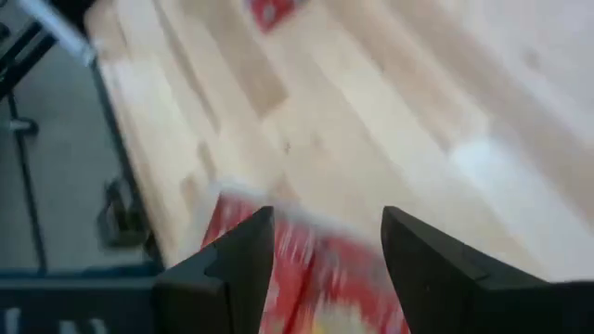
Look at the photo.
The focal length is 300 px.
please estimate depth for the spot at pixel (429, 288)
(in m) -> 0.072m
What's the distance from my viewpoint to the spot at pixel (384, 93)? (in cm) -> 30.3cm
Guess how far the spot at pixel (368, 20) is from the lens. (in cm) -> 32.7cm
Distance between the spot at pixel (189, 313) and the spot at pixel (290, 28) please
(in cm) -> 37.7cm
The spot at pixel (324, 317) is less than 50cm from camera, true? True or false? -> true
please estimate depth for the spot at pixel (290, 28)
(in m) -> 0.367m
